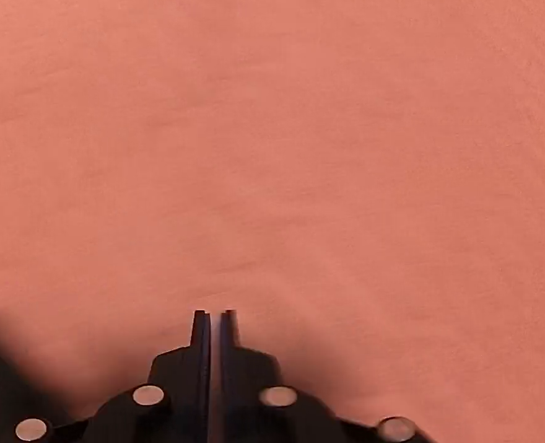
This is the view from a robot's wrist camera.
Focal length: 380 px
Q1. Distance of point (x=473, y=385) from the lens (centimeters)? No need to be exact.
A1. Depth: 14 cm.

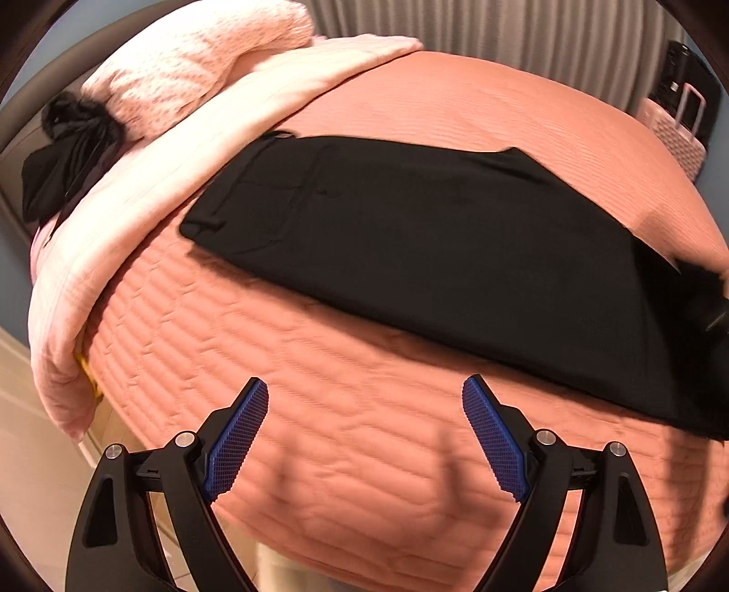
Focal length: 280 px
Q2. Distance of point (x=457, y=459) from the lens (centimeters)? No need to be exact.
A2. Depth: 14 cm.

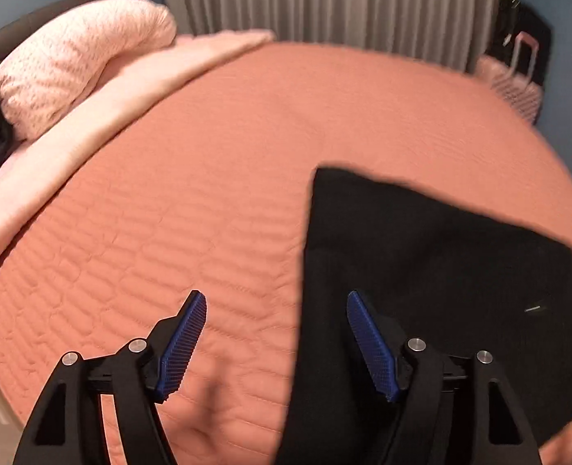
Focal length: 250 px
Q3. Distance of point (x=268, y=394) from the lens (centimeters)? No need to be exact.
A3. Depth: 14 cm.

